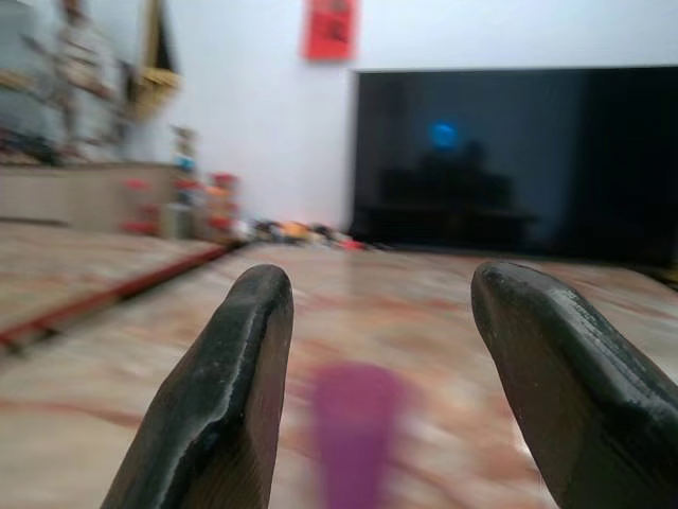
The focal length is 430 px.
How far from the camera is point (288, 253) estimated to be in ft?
3.27

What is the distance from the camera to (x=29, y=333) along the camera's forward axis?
56.3 cm

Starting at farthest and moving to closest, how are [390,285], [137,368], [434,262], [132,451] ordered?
1. [434,262]
2. [390,285]
3. [137,368]
4. [132,451]

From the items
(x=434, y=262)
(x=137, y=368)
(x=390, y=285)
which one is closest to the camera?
(x=137, y=368)

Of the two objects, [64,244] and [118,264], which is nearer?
[118,264]

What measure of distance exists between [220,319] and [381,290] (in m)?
0.74

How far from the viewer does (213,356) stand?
65mm

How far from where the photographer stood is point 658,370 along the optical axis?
6.1 centimetres

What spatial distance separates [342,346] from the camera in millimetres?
540

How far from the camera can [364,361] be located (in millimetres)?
505

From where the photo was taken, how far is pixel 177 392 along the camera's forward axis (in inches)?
2.37

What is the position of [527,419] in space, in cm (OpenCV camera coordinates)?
(3.6, 3.3, 8.1)

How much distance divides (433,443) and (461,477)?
4.2 cm

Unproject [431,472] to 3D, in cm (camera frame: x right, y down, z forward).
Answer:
(7.3, 17.5, 33.1)

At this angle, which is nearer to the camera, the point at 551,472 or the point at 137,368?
the point at 551,472

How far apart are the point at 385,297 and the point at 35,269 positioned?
68.3 centimetres

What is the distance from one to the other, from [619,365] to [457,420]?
378 mm

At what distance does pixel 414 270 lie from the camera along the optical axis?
90.6 cm

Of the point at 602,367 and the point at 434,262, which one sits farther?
the point at 434,262

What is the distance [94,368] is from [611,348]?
0.52 meters

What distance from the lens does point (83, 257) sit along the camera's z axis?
2.997 feet

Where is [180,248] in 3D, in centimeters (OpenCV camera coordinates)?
(-37.3, 0.2, 100.9)
